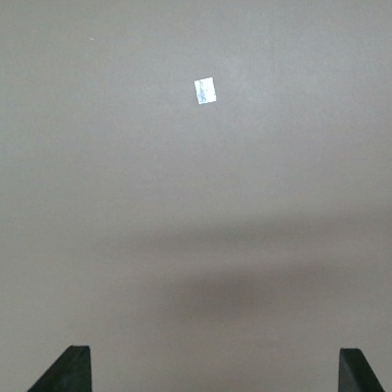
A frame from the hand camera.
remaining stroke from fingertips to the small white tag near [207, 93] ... 39.6 cm
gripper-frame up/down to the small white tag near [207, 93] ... 16.3 cm up
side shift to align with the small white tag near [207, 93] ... 3.8 cm to the left
